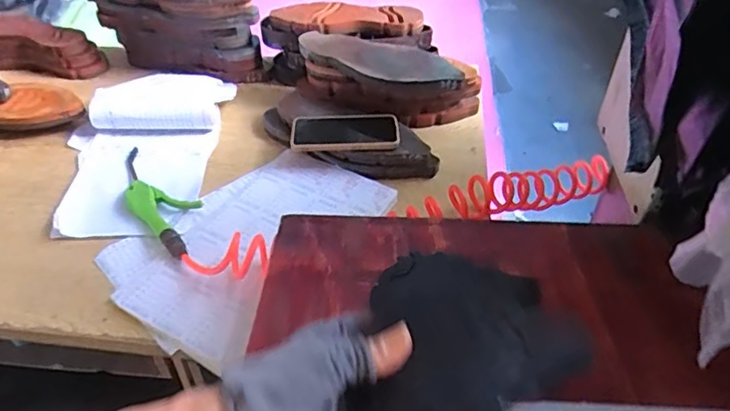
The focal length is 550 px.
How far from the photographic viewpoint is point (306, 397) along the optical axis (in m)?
0.322

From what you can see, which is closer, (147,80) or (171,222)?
(171,222)

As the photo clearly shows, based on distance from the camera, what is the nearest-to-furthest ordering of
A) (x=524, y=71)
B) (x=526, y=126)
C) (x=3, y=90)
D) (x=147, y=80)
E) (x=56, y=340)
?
(x=56, y=340) < (x=3, y=90) < (x=147, y=80) < (x=526, y=126) < (x=524, y=71)

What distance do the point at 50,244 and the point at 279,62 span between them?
51.7cm

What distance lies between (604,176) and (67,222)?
819mm

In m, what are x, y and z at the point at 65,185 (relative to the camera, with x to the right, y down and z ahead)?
(-0.449, -0.030, 0.817)

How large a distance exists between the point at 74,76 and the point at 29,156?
0.264 metres

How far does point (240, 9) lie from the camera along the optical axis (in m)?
0.934

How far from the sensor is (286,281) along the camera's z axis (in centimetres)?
58.2

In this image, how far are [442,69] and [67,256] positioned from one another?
24.02 inches

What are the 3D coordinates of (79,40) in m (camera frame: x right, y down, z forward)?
(-0.549, -0.318, 1.049)

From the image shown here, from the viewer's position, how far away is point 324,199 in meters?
0.795

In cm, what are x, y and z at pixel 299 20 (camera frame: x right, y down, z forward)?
(-11.5, -32.7, 96.5)

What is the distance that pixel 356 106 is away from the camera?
0.936 m

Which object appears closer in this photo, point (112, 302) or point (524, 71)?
point (112, 302)

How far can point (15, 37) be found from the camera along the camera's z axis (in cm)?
102.6

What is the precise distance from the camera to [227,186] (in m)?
0.825

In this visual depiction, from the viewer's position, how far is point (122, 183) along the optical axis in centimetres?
82.5

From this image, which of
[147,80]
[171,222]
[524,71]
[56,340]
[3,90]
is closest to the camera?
[56,340]

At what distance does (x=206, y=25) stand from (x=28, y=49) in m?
0.370

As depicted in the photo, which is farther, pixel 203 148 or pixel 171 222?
pixel 203 148

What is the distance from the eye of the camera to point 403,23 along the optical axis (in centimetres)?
95.8

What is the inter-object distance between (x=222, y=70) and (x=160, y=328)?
573 mm
